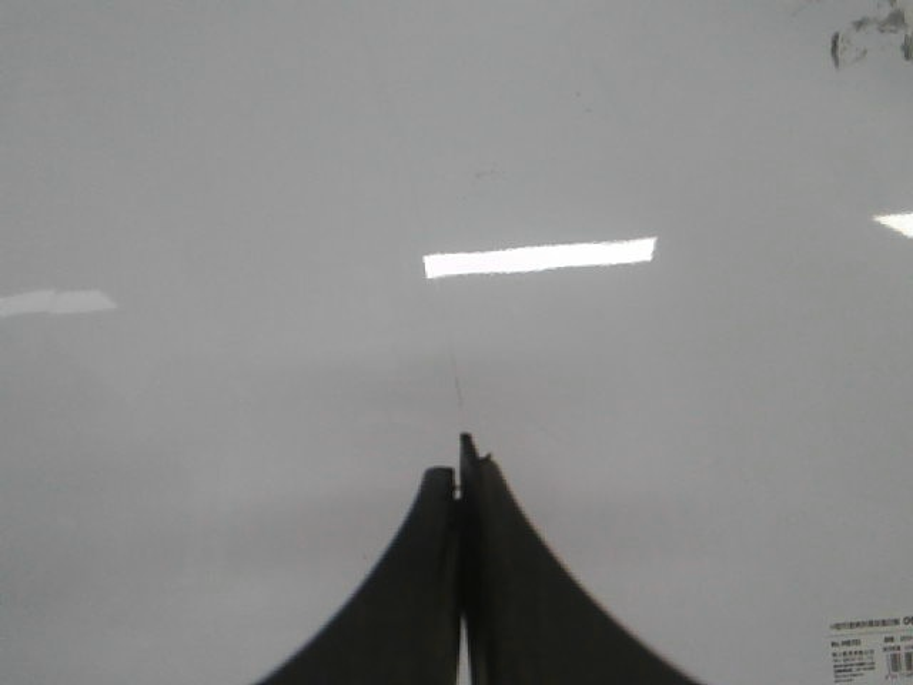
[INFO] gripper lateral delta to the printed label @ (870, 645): Right 16.8cm
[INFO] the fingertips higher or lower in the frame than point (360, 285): Lower
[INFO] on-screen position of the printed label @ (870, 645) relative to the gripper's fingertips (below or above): Below
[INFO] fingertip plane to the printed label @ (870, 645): 12.9cm
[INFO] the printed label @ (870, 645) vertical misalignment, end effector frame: Down 15.4cm
